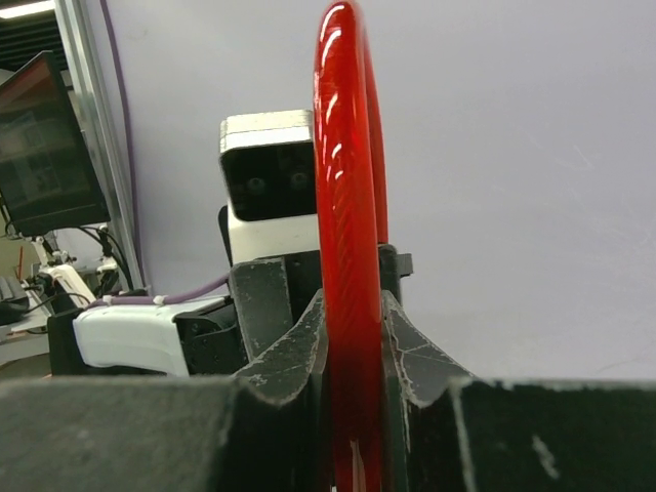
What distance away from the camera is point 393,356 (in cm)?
8.9

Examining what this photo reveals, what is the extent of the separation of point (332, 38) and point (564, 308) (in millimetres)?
639

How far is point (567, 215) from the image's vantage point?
0.599 meters

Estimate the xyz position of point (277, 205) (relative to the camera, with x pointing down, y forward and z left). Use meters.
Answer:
(-0.018, 0.202, 0.022)

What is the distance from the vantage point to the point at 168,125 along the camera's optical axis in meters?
0.686

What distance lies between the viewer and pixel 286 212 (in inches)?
8.07

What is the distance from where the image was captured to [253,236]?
0.684 feet

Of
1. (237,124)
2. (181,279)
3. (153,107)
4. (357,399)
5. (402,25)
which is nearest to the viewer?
(357,399)

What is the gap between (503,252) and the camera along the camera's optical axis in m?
0.626

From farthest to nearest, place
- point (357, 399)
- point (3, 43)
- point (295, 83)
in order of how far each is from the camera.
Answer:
point (3, 43)
point (295, 83)
point (357, 399)

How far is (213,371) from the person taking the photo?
0.298 m

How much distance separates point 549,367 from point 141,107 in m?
0.732

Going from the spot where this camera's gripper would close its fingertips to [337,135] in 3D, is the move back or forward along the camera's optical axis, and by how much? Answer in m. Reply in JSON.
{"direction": "back", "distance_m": 0.048}

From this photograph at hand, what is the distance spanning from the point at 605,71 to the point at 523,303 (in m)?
0.335

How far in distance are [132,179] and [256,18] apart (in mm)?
308

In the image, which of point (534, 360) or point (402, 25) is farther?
point (534, 360)

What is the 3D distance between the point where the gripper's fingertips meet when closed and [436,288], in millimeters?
532

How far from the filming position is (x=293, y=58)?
0.631m

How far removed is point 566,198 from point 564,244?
66mm

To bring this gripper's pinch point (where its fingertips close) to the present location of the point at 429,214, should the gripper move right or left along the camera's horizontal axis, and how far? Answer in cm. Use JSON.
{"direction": "right", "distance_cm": 13.9}

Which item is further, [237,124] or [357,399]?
[237,124]

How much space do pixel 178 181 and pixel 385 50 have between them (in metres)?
0.365

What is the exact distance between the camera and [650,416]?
1.22 inches

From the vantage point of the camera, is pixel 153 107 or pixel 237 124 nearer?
pixel 237 124

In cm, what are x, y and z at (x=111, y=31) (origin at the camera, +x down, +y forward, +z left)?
(-31.5, 67.1, 31.6)

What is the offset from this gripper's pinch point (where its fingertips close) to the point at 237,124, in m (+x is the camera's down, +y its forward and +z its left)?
(-0.068, 0.039, 0.047)

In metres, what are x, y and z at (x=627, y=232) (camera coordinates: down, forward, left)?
(-0.020, 0.587, -0.420)
